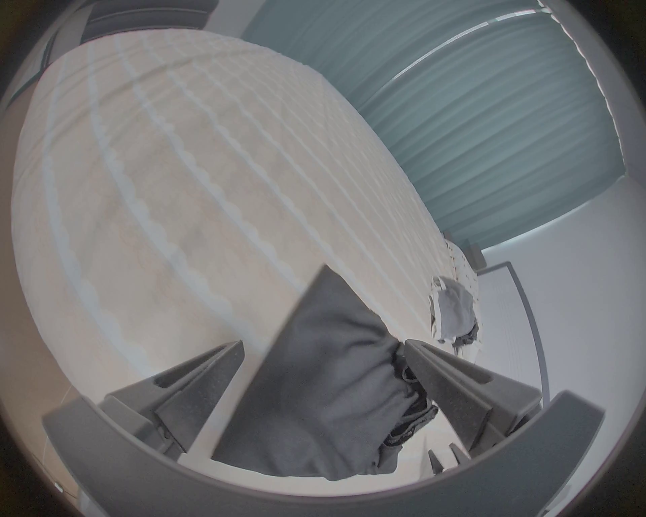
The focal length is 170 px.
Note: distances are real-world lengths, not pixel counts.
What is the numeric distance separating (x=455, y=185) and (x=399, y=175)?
0.782m

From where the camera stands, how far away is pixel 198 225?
14.3 cm

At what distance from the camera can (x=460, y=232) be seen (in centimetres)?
139.2

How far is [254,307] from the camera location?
156mm

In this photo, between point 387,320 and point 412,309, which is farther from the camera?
point 412,309

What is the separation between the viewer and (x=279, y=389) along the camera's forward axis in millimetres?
131

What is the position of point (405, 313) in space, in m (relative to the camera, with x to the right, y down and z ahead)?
(0.180, 0.118, 0.347)

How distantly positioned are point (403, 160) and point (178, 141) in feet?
5.185

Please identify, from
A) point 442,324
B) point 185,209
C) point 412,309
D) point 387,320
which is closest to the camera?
point 185,209

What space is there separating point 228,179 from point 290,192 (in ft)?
0.289

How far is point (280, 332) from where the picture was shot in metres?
0.163

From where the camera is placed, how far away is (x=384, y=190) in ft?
1.754

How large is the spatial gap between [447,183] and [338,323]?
1615 millimetres

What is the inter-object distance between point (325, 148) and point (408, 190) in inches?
28.01

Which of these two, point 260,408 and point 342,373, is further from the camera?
point 342,373

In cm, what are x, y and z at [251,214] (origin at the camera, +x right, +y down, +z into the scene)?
(-8.0, -5.0, 18.7)

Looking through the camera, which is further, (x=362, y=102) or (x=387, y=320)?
(x=362, y=102)

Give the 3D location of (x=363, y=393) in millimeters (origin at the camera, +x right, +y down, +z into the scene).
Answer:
(53, 173, 186)

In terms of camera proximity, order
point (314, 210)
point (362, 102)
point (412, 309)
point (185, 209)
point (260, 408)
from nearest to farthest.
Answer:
1. point (260, 408)
2. point (185, 209)
3. point (314, 210)
4. point (412, 309)
5. point (362, 102)

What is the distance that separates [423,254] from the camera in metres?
0.597

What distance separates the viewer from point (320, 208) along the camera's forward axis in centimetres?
27.4

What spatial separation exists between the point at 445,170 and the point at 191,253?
1.688 metres

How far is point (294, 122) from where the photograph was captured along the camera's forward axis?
0.325m
